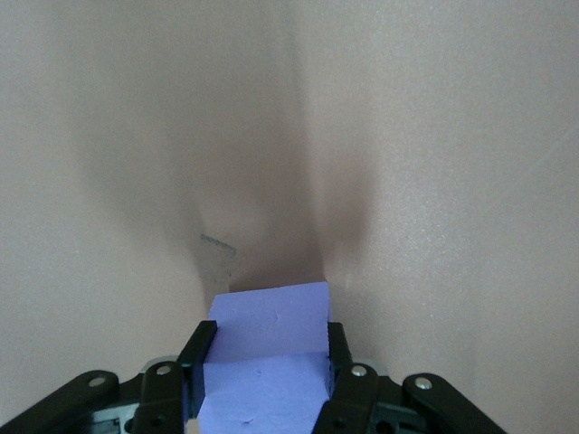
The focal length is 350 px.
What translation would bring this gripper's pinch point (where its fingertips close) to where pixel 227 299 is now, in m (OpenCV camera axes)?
(-0.023, -0.022, 0.014)

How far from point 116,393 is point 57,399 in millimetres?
15

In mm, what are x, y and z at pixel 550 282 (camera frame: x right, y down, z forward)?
(125, 30, 168)

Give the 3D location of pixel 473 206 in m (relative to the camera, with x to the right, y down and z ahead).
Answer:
(0.084, -0.007, 0.162)

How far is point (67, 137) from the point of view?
0.571 feet

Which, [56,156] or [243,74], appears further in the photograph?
[56,156]

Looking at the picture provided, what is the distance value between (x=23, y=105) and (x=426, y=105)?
19.2 cm

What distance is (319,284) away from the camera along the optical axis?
18.0cm

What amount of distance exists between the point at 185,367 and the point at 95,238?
0.348 ft

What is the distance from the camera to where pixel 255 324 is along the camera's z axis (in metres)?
0.155

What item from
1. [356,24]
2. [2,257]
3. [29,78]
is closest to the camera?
[356,24]

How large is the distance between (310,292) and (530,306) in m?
0.109

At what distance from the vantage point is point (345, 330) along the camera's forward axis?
0.620ft

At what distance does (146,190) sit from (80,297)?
0.268 feet

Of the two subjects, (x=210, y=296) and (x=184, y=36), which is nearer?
(x=184, y=36)

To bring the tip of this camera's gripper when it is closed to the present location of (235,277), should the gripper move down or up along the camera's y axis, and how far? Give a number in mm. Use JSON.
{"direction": "up", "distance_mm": 32}

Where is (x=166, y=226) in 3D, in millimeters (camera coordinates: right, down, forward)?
(-66, 3, 183)

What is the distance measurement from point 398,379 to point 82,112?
0.216 metres

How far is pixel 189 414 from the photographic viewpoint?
11.9cm

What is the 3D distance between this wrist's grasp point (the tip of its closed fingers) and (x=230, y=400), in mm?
33

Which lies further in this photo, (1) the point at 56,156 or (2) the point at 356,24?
(1) the point at 56,156

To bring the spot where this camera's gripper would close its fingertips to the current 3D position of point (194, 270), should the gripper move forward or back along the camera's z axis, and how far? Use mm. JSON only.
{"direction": "forward", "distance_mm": 24}

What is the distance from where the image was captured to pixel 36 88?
0.168m

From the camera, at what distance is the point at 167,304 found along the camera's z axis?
197 mm

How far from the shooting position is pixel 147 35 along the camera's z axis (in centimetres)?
15.6

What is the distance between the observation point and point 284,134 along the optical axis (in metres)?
0.162

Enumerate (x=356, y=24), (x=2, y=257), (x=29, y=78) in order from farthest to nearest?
(x=2, y=257), (x=29, y=78), (x=356, y=24)
